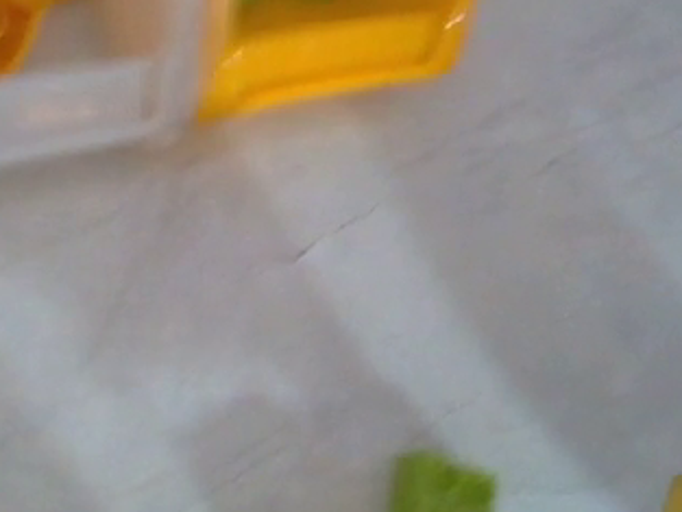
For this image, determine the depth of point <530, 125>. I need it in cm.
41.0cm
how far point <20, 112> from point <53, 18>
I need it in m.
0.068m
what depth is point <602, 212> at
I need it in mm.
420mm
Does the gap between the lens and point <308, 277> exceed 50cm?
No
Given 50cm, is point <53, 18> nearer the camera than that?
Yes
